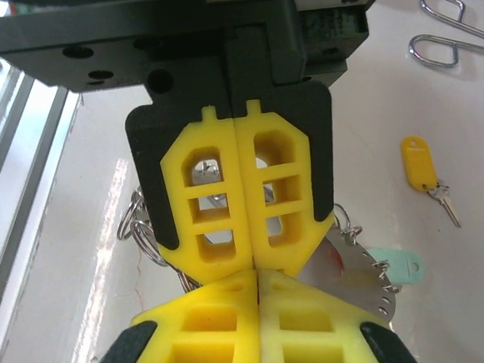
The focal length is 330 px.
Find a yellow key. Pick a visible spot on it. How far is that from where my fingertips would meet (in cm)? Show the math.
Where the fingertips would meet: at (258, 286), depth ≈ 9.4 cm
Yellow key: at (421, 174), depth ≈ 25.0 cm
Ahead = object depth − fingertip depth = 25.0 − 9.4 = 15.6 cm
Right of the fingertips ≈ 12.7 cm
Down from the fingertips ≈ -3.0 cm
Total distance = √(ahead² + right² + down²) = √(15.6² + 12.7² + (-3.0)²) = 20.3 cm
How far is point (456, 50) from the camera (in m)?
0.308
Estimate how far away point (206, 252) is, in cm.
9.4
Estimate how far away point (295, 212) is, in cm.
9.4
